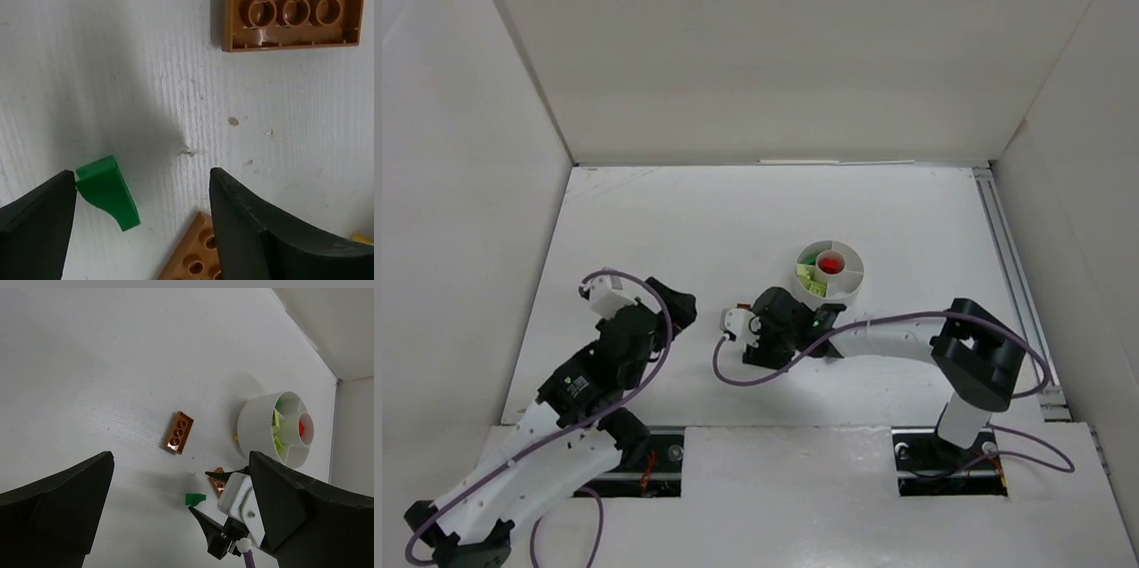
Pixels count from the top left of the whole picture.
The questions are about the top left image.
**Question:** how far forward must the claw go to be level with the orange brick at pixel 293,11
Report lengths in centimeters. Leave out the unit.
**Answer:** 6.0

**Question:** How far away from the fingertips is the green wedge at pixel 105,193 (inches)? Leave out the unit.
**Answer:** 0.7

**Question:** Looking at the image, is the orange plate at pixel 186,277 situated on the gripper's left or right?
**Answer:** right

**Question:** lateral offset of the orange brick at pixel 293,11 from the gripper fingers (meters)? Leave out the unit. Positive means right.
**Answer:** +0.067

